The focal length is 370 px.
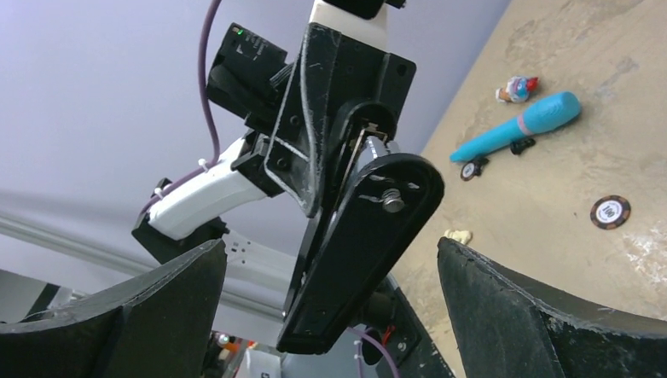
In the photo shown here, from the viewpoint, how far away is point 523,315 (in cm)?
7.9

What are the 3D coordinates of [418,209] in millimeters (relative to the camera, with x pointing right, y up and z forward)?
(34, -8, 148)

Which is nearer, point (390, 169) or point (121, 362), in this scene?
point (121, 362)

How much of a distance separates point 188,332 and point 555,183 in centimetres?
50.7

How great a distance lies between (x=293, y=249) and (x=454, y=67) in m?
0.57

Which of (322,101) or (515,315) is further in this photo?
(322,101)

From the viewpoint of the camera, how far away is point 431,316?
59.0cm

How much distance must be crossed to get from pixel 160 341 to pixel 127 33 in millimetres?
783

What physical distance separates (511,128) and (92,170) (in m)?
0.81

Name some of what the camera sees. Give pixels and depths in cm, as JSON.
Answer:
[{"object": "blue marker", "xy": [519, 125], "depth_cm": 53.8}]

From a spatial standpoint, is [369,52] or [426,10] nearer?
[369,52]

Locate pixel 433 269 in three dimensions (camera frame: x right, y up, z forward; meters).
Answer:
(0.173, -0.139, 0.637)

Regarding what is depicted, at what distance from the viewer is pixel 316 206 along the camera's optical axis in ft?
0.64

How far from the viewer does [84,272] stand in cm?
91.0

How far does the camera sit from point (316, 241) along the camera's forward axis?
0.20 metres

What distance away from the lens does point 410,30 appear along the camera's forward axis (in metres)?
0.80

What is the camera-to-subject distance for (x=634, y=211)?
15.09 inches

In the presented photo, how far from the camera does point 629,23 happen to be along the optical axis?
484 millimetres
